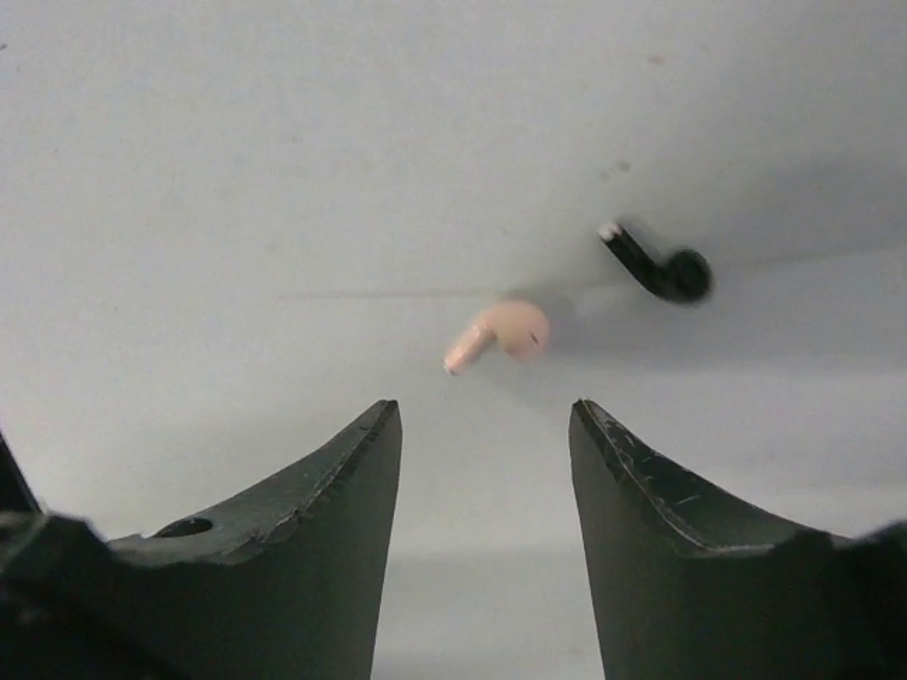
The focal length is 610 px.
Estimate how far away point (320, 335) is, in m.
0.171
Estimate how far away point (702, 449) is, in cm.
19.2
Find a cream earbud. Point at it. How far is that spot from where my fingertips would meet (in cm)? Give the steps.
Where the fingertips would meet: at (484, 412), depth ≈ 14.9 cm
Cream earbud: at (509, 325), depth ≈ 17.0 cm
Forward = object depth - fingertip depth = 17.0 - 14.9 = 2.1 cm
Right of the fingertips ≈ 0.7 cm
Down from the fingertips ≈ -2.2 cm
Distance = √(forward² + right² + down²) = √(2.1² + 0.7² + (-2.2)²) = 3.1 cm
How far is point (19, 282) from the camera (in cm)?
16.2
